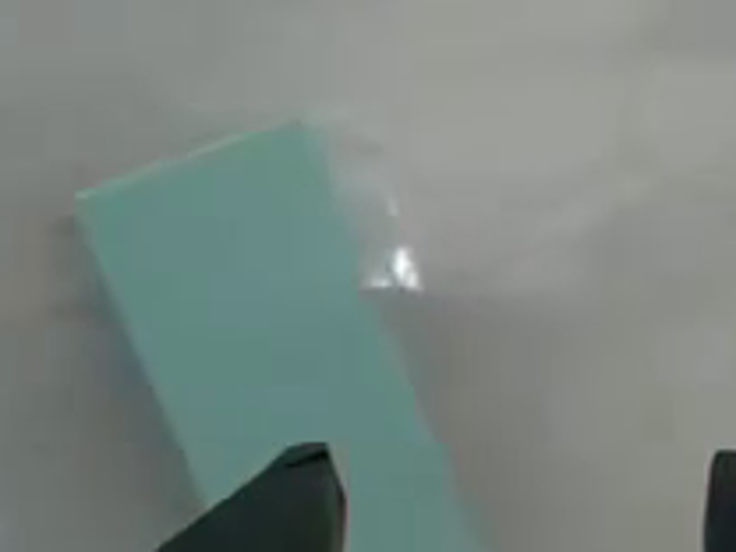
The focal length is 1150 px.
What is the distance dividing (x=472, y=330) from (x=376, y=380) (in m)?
0.021

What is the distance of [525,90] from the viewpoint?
6.30 inches

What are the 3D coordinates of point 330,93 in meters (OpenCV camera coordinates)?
(-0.005, -0.024, 0.155)

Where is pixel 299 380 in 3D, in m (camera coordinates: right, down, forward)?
(-0.008, 0.013, 0.144)

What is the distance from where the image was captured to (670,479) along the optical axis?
16.7 cm

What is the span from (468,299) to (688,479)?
1.72 inches

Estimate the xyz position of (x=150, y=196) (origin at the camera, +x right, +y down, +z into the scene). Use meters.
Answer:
(-0.026, -0.010, 0.140)

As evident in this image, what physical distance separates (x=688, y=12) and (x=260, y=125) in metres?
0.064

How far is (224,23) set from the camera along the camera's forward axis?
15.2 centimetres

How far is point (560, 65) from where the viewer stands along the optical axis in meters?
0.161

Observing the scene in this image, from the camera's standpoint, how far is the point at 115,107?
0.150 m

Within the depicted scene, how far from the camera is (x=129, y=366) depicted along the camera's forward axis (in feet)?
0.500

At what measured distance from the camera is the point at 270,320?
0.143 m

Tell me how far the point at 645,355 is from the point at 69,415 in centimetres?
8.1

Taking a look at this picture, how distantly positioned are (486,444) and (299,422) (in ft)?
0.104

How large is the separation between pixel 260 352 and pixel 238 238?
0.014 m

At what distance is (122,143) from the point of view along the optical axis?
0.150m

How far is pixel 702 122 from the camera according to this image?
0.542 ft
